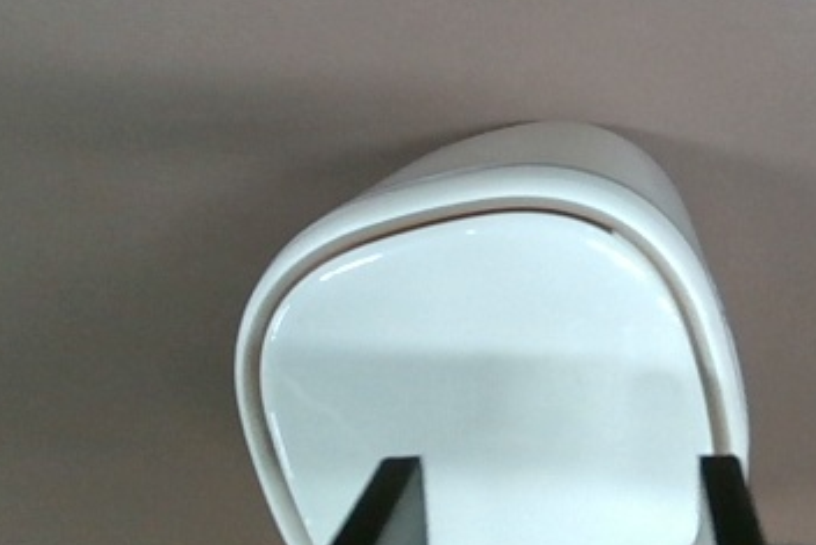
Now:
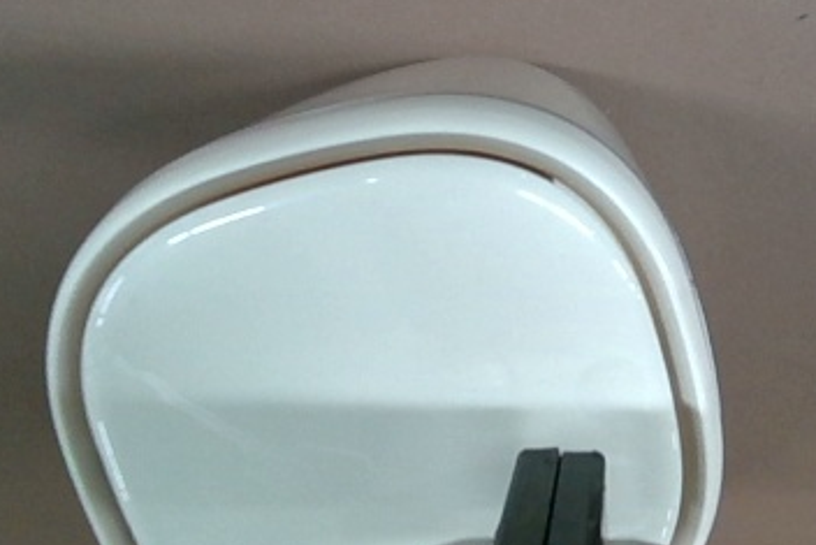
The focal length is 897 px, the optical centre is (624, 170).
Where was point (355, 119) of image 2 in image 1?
[462, 186]
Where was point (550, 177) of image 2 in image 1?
[611, 230]
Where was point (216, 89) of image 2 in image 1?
[345, 146]
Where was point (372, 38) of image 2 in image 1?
[471, 104]
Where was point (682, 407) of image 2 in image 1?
[711, 411]
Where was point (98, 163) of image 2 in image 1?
[250, 206]
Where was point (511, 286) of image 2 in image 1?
[577, 313]
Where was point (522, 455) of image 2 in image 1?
on the gripper
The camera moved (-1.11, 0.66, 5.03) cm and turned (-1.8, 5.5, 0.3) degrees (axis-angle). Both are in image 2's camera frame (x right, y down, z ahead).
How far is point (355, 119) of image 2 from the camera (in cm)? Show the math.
Match in image 1: (462, 186)
Lens distortion: small
Without the rotation = (462, 186) rotated by (1.8, -5.5, -0.3) degrees = (371, 159)
Shift in y = 159 - 119 = 40 px
Pixels from centre = 159 - 170 = -11 px
Depth = (focal length × move down - pixels from centre × move ahead) / shift = (897 × 0.66 - (-11) × 5.03) / 40 = (592.02 - (-55.33)) / 40 = 647.35 / 40 = 16.2 cm
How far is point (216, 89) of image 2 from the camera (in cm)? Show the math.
Match in image 1: (345, 146)
Lens distortion: small
Without the rotation = (345, 146) rotated by (1.8, -5.5, -0.3) degrees = (247, 118)
Shift in x = 247 - 216 = 31 px
Pixels from centre = 247 - 624 = -377 px
Depth = (focal length × move right - pixels from centre × move ahead) / shift = (897 × (-1.11) - (-377) × 5.03) / 31 = (-995.67 - (-1896.31)) / 31 = 900.64 / 31 = 29.1 cm
